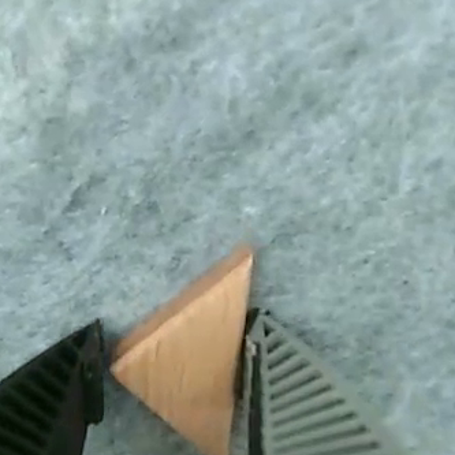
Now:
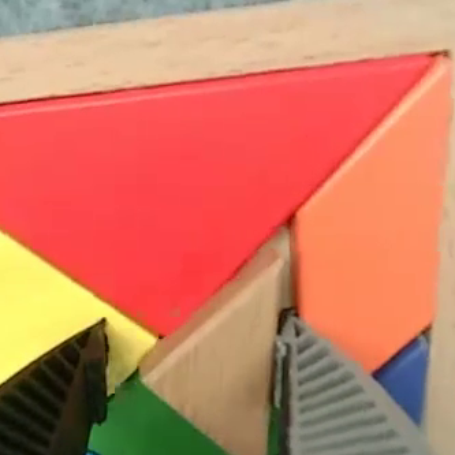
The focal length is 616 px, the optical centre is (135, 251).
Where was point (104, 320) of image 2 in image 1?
moved
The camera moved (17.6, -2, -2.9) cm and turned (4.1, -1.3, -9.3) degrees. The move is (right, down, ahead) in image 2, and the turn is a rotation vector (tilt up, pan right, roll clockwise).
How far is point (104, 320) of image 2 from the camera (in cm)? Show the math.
Match in image 1: it moved, so can't triangulate
Estimated depth ≈ 11.5 cm
